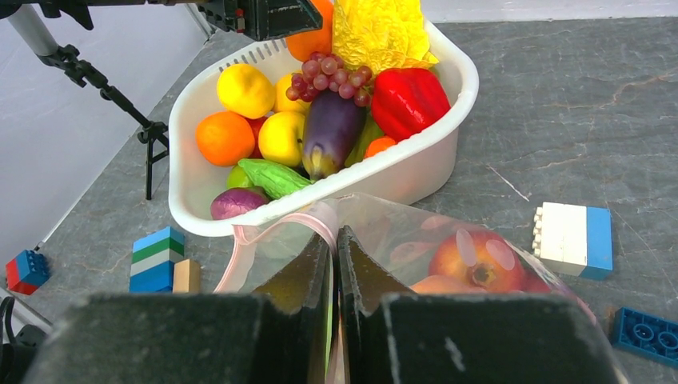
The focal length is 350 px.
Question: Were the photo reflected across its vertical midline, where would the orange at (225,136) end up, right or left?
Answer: right

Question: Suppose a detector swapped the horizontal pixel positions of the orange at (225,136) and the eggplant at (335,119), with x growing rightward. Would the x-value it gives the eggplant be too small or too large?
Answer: too small

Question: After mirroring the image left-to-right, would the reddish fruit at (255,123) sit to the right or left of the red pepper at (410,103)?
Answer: right

